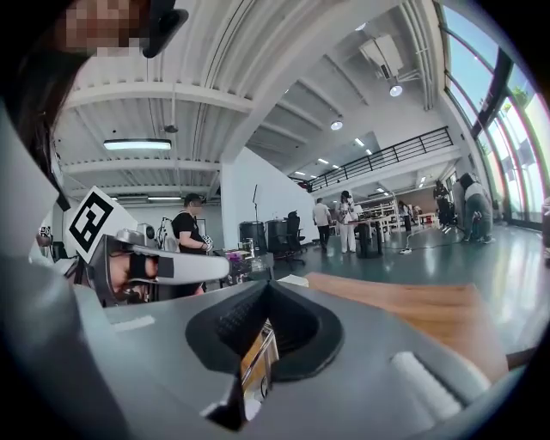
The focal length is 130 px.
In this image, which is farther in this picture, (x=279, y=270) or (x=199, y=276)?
(x=279, y=270)

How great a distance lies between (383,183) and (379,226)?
4.480m

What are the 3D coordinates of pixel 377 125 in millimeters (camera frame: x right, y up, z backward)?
(4634, 4018, -4037)

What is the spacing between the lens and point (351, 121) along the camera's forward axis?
487.2 cm

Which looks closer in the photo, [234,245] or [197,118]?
[197,118]

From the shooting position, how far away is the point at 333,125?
182.44 inches

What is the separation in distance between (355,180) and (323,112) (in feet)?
11.872

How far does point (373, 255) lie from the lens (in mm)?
2189

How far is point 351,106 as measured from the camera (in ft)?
14.271

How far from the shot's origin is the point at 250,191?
350.0 centimetres

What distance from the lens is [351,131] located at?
5006 millimetres

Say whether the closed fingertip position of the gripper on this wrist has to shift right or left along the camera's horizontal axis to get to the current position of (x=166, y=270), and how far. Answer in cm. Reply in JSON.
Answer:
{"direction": "left", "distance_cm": 9.3}

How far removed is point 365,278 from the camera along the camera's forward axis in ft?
4.809

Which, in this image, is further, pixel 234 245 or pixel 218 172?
pixel 218 172

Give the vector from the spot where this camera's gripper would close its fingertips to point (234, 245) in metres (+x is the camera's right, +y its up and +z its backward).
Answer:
(-0.765, -0.518, -2.468)

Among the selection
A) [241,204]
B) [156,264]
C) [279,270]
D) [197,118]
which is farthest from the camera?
[241,204]

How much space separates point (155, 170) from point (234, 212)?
2675mm

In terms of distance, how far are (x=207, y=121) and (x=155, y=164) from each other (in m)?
1.772

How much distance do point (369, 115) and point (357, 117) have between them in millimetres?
542

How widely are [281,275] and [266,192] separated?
247.6 cm

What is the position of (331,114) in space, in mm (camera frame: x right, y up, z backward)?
(2903, 5028, -5047)

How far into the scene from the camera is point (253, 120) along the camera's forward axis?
1627 millimetres

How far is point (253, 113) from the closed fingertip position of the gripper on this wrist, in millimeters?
2042

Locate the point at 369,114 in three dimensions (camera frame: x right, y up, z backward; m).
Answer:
(4.379, 4.637, -4.111)

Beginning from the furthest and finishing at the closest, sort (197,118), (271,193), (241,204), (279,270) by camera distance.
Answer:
(271,193)
(241,204)
(279,270)
(197,118)

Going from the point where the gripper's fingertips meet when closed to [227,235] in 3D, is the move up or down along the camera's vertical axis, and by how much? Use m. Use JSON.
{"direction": "down", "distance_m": 0.303}

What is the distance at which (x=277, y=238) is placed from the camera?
3.140 metres
